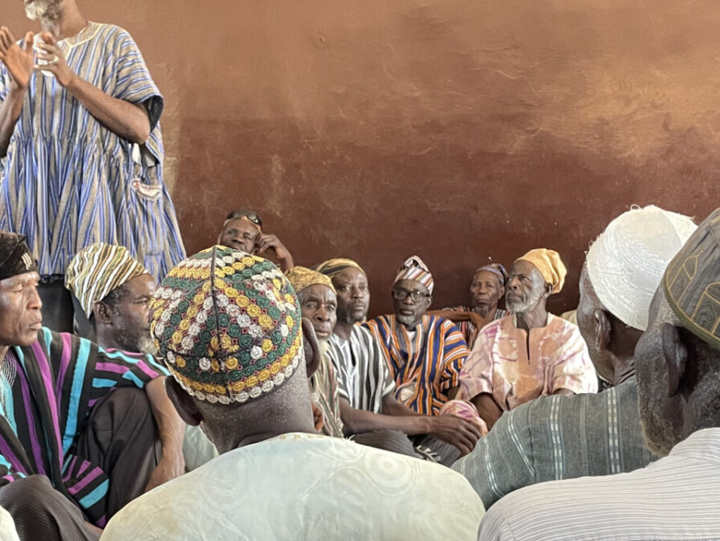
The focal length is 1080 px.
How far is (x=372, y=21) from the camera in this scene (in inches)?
309

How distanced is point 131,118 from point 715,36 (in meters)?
4.46

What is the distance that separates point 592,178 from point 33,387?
541 cm

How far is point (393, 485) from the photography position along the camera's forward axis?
1.52 m

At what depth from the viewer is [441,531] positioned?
1.53 metres

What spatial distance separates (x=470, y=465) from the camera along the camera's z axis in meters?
2.23

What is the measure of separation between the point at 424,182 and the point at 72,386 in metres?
4.90

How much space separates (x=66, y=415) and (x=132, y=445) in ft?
0.76

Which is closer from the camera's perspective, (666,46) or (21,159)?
(21,159)

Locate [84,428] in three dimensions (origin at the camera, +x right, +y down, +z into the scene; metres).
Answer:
(-0.88, 0.50, 3.38)

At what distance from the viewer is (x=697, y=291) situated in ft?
4.12

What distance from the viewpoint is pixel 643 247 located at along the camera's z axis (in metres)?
2.12

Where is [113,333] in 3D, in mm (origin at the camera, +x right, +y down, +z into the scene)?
(-1051, 267, 4545)

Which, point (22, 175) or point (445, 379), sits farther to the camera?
point (445, 379)

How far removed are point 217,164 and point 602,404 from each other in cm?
603

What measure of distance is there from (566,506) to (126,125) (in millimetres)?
4093

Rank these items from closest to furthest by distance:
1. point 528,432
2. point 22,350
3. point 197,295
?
1. point 197,295
2. point 528,432
3. point 22,350

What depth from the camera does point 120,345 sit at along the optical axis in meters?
4.51

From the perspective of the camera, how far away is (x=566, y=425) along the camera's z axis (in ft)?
6.73

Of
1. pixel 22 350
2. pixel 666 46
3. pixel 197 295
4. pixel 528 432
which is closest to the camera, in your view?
pixel 197 295

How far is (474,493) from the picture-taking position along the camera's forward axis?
1.60 m

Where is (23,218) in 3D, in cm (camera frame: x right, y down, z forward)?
(-161, -25, 510)

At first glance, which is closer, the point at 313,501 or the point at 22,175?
the point at 313,501
